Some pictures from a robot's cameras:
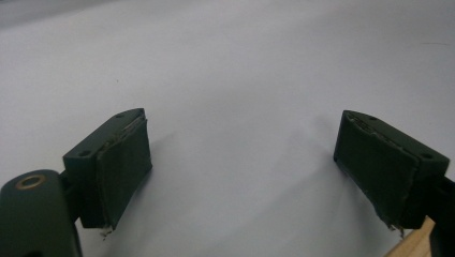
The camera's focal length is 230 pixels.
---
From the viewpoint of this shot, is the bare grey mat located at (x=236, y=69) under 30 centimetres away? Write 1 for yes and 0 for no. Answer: 1
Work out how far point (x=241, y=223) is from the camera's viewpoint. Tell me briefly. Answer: 8.9 centimetres or so.
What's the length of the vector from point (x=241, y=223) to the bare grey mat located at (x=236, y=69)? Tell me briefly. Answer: Best guess: 8.4 centimetres.
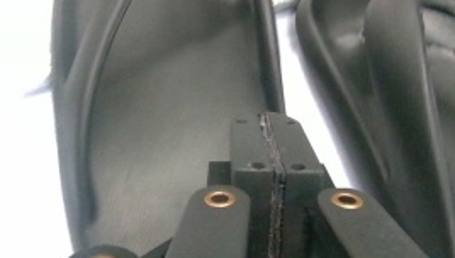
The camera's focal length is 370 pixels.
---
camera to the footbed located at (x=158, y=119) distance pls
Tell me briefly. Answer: Roughly 18.3 centimetres.
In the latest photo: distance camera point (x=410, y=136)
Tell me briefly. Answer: About 14.3 centimetres.
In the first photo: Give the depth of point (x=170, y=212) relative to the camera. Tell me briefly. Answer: Point (x=170, y=212) sits about 9.1 centimetres away.
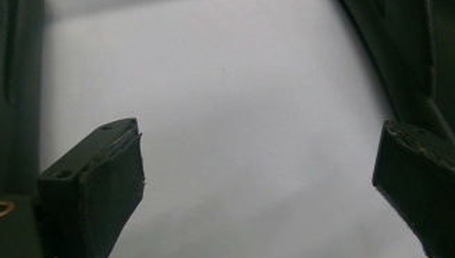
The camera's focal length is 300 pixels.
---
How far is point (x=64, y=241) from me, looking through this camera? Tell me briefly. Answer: Approximately 6.9 centimetres.
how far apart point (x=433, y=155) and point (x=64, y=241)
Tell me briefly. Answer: It comes to 9.2 centimetres.
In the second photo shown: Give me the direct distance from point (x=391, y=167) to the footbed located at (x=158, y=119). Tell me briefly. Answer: approx 10.9 centimetres
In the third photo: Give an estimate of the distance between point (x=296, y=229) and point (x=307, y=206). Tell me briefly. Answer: That's roughly 1.2 centimetres.
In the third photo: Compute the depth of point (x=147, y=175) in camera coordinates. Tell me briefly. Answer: Looks like 13.9 centimetres.
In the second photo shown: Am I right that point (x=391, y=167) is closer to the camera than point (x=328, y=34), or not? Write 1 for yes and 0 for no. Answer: 1
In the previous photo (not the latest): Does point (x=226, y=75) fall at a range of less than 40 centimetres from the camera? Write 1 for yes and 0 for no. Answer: 1
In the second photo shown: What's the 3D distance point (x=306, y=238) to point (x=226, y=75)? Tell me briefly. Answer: That's roughly 13.3 centimetres.
